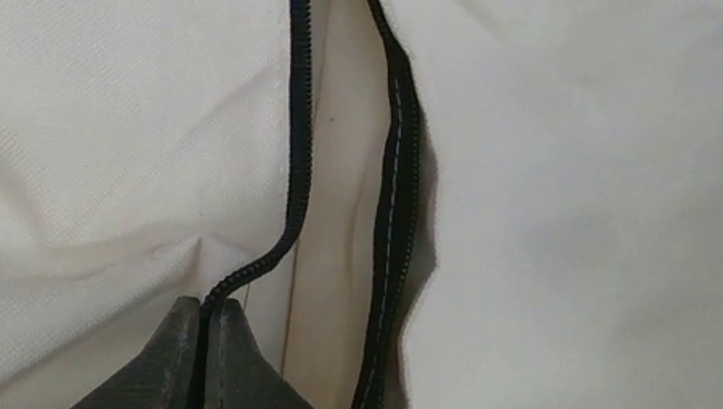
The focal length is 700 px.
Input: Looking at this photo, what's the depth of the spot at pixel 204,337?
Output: 0.119 m
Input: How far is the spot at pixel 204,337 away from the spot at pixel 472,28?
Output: 0.128 m
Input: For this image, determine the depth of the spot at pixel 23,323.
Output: 0.152 m
